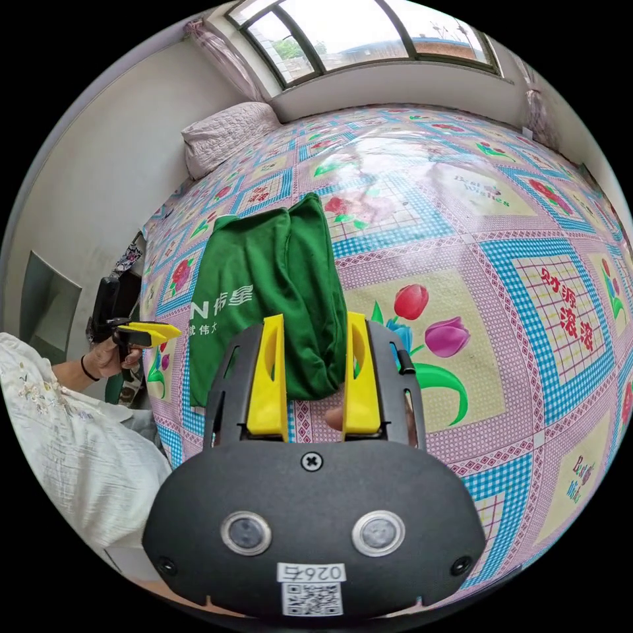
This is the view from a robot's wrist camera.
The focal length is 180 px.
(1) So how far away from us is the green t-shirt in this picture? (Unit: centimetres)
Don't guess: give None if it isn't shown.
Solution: 30.5 centimeters.
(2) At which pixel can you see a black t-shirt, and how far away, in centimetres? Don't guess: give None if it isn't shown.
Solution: None
